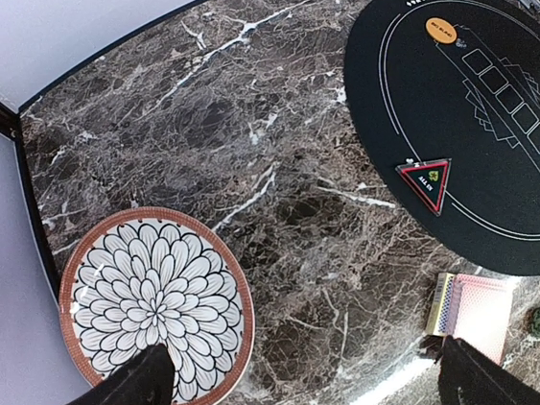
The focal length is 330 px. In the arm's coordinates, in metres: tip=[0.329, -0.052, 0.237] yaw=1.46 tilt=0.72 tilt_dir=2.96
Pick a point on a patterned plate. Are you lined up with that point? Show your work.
Patterned plate: pixel (150, 277)
Where the gripper would land, going straight down: (290, 315)
Error right in the picture ~ -0.143 m
Error up in the picture ~ 0.033 m
Picture right, in the arm's axes = (cos(yaw), sin(yaw)) = (cos(1.46), sin(1.46)) = (0.111, 0.994)
Picture up, in the arm's axes = (-sin(yaw), cos(yaw)) = (-0.994, 0.111)
Move = error right * picture right + error up * picture up = -0.143 * (0.111, 0.994) + 0.033 * (-0.994, 0.111) = (-0.049, -0.138) m
Goal = tip + move = (0.329, -0.052) + (-0.049, -0.138) = (0.280, -0.190) m
Length of the move = sqrt((-0.049)**2 + (-0.138)**2) = 0.146 m
Lined up (within 0.02 m)? 0.146 >= 0.02, so no
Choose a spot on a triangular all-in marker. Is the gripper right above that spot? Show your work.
Triangular all-in marker: pixel (425, 177)
Where the gripper would land, going straight down: (290, 315)
Error right in the picture ~ 0.150 m
Error up in the picture ~ 0.141 m
Picture right, in the arm's axes = (cos(yaw), sin(yaw)) = (cos(1.46), sin(1.46)) = (0.111, 0.994)
Picture up, in the arm's axes = (-sin(yaw), cos(yaw)) = (-0.994, 0.111)
Move = error right * picture right + error up * picture up = 0.150 * (0.111, 0.994) + 0.141 * (-0.994, 0.111) = (-0.124, 0.165) m
Goal = tip + move = (0.329, -0.052) + (-0.124, 0.165) = (0.205, 0.113) m
Length of the move = sqrt((-0.124)**2 + 0.165**2) = 0.206 m
Lined up (within 0.02 m)? 0.206 >= 0.02, so no
